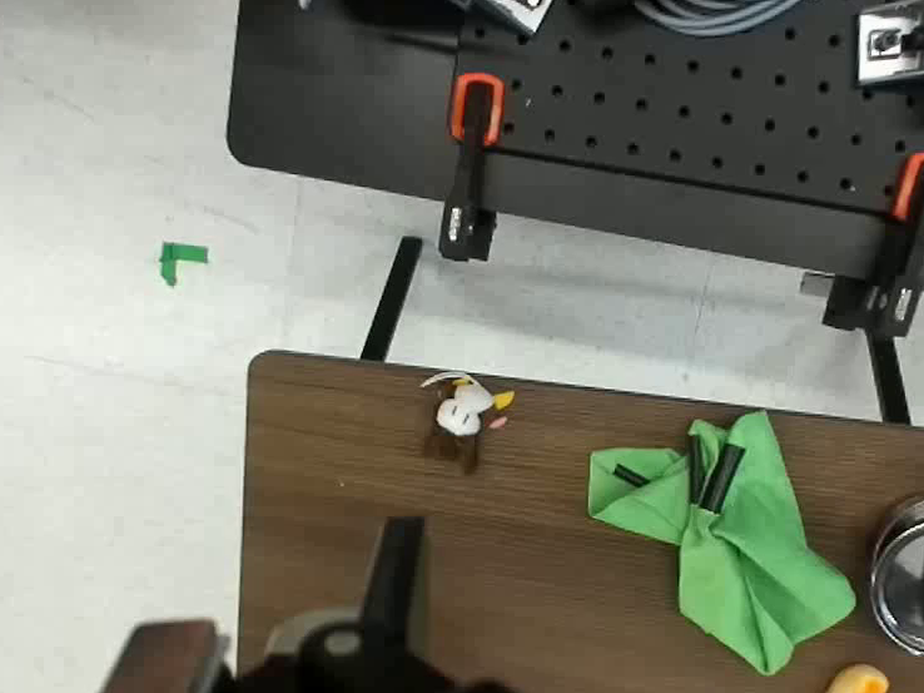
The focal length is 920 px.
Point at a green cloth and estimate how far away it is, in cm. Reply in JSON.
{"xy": [766, 594], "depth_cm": 66.1}
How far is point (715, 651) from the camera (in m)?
0.70
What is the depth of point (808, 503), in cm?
67.2
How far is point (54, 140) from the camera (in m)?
1.35
